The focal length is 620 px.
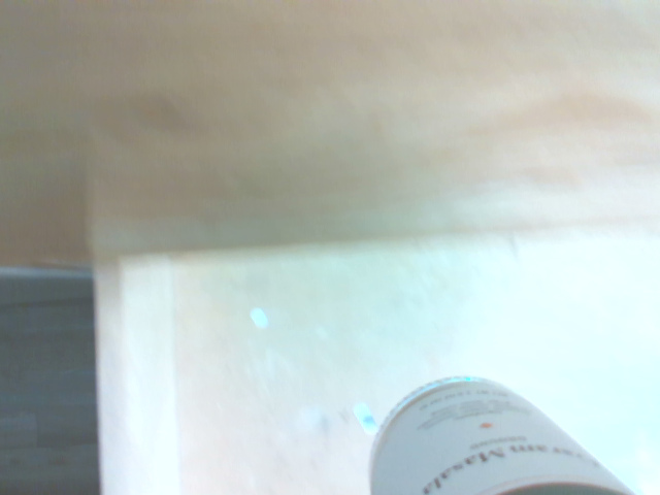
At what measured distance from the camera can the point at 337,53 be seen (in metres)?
0.189

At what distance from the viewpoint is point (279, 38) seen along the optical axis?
189mm
